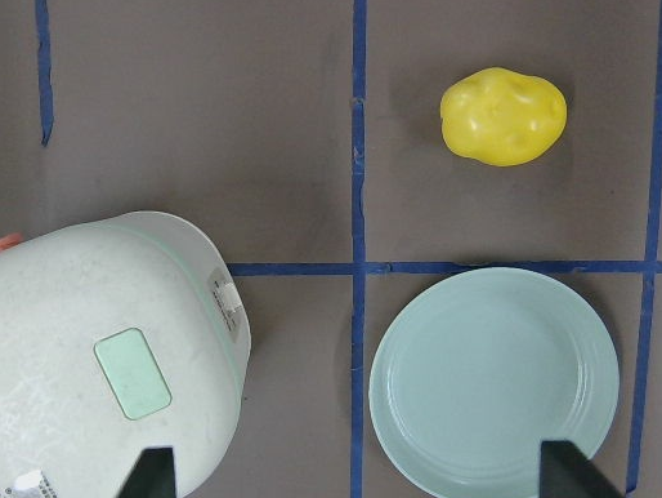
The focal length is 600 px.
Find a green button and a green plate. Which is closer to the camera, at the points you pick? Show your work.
Green button: at (124, 355), depth: about 30.3 cm
Green plate: at (496, 363), depth: about 49.7 cm
Comparison: 30.3 < 49.7
Closer: green button
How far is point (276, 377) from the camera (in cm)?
50.2
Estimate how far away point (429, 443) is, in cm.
50.3
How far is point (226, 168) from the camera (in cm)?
47.9
